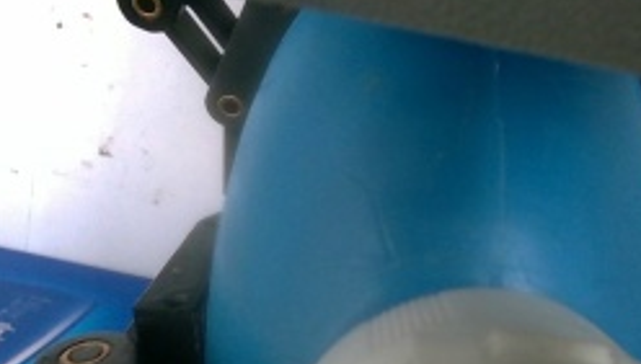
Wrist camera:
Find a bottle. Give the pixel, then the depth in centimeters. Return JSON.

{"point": [451, 197], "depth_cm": 6.4}

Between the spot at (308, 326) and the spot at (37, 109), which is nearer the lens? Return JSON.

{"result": "spot at (308, 326)"}

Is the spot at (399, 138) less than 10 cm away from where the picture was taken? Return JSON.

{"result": true}

